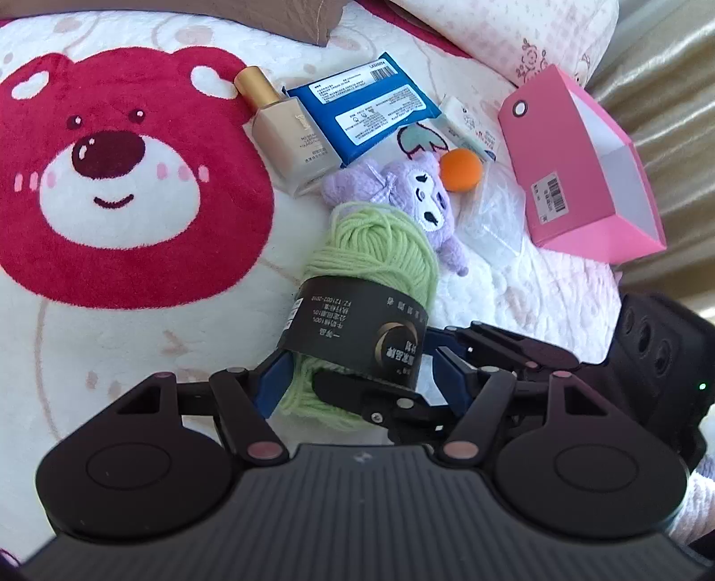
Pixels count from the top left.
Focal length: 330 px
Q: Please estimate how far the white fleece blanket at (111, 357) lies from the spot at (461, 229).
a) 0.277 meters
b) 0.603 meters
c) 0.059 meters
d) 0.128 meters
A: a)
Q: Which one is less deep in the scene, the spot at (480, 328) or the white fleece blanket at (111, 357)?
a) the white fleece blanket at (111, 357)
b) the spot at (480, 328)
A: a)
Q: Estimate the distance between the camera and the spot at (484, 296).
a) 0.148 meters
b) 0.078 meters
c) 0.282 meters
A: c)
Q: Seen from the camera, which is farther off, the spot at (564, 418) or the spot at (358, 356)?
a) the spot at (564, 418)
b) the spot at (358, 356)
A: b)
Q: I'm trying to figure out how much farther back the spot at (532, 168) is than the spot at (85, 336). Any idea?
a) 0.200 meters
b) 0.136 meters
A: a)
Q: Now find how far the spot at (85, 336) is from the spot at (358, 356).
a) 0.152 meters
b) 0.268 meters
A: a)
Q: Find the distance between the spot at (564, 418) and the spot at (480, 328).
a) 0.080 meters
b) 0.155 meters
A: b)
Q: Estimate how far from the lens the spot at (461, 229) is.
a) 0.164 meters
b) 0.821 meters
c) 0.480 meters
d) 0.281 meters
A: d)
